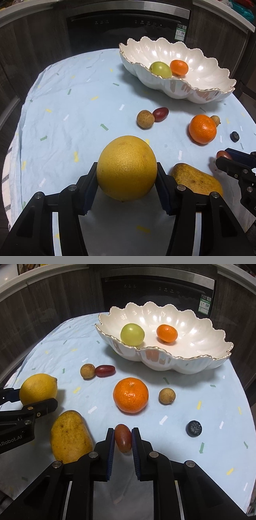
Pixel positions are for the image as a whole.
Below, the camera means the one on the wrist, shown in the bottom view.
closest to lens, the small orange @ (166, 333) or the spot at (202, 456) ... The spot at (202, 456)
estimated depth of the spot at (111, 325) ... 25 cm
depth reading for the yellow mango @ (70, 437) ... 11 cm
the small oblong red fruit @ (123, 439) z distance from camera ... 10 cm
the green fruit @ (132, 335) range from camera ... 21 cm
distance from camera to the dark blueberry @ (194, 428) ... 13 cm
